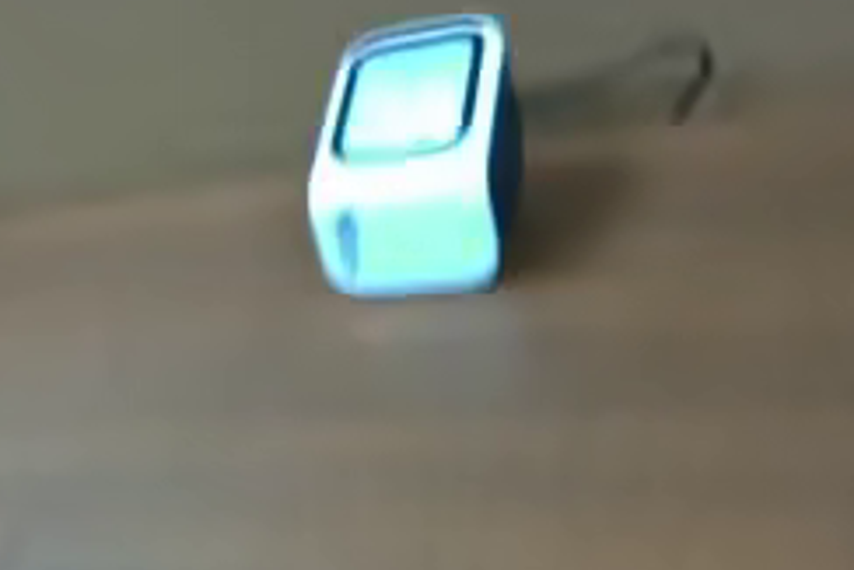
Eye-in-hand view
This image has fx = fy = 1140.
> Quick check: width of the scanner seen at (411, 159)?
10 centimeters
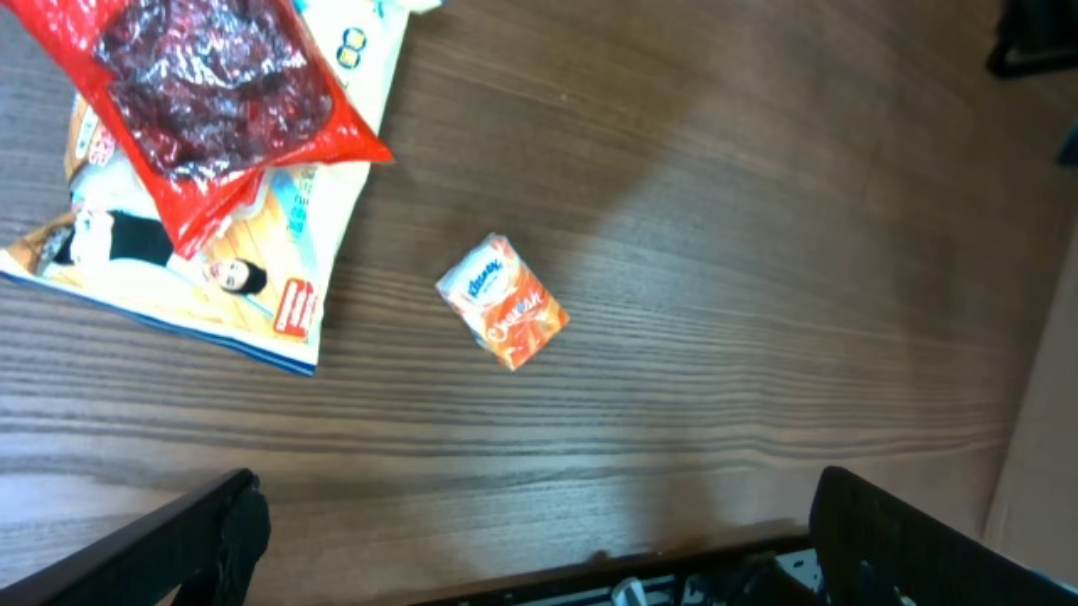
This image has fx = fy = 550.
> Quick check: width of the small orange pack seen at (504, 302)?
5 centimeters
